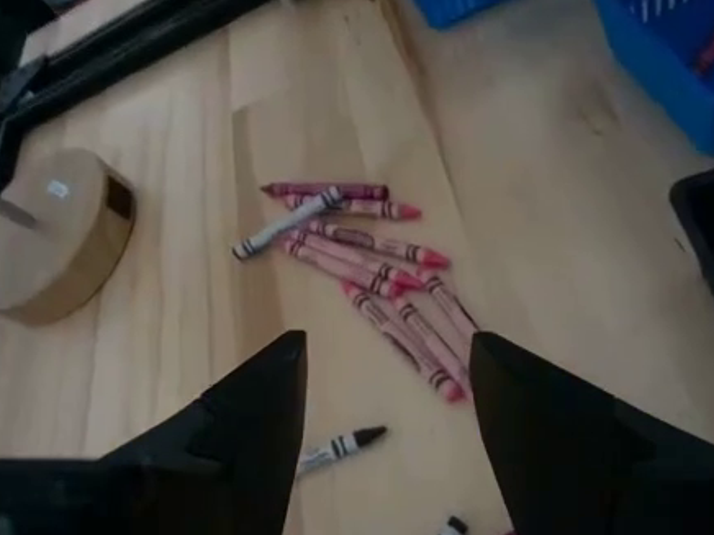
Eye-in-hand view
Input: Distance of point column 346, row 382 from the lens, in mm?
Output: The camera is separated from point column 346, row 382 by 270 mm.
Input: Going by depth from the camera, is point column 501, row 72 the nearer one relative to point column 444, row 483? Answer yes or no.
Output: no
Input: Which is closer to where the photo was taken from, point column 61, row 33 or point column 660, row 156?
Output: Of point column 61, row 33 and point column 660, row 156, the camera is closer to point column 660, row 156.
